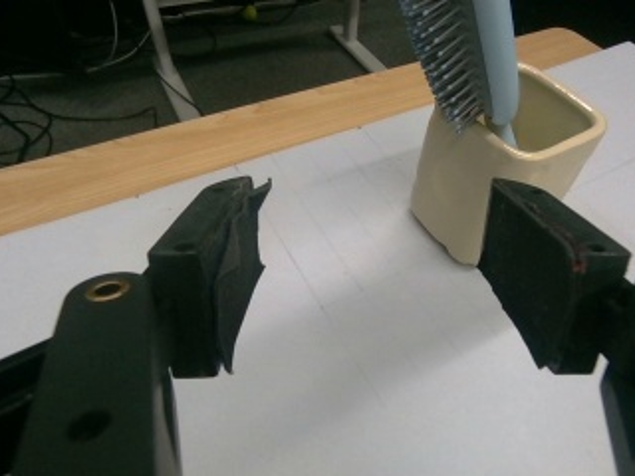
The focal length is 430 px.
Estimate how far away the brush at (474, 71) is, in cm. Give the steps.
Actual size ≈ 4.0 cm
Endpoints: (427, 75), (516, 68)
Size in pixels = √((516 − 427)² + (75 − 68)²) = 89 px
Distance from the camera = focal length × actual size ÷ size in pixels = 430 × 4.0 ÷ 89 = 19.3 cm
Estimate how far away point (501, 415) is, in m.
0.245
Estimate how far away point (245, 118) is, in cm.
42.4
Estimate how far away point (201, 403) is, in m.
0.236
